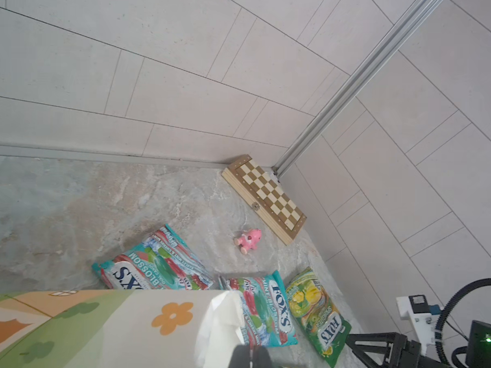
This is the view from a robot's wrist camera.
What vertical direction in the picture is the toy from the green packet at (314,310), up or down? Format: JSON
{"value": "up"}
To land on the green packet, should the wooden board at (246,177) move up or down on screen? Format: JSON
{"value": "down"}
